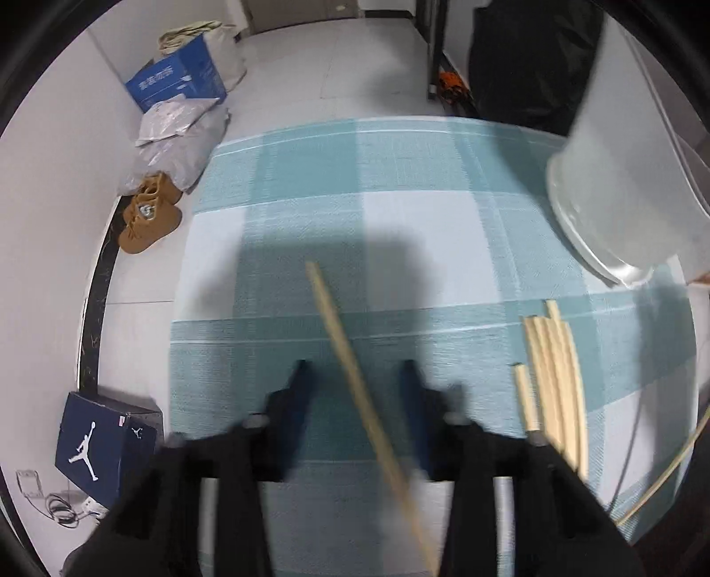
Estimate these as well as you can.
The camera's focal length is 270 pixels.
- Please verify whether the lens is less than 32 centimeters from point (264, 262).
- yes
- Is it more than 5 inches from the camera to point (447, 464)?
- no
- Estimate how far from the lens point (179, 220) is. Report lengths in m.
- 0.663 meters
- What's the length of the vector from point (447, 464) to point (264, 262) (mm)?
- 129 millimeters
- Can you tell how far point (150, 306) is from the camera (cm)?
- 60.7 centimeters
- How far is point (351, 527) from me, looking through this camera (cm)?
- 10.1 centimeters
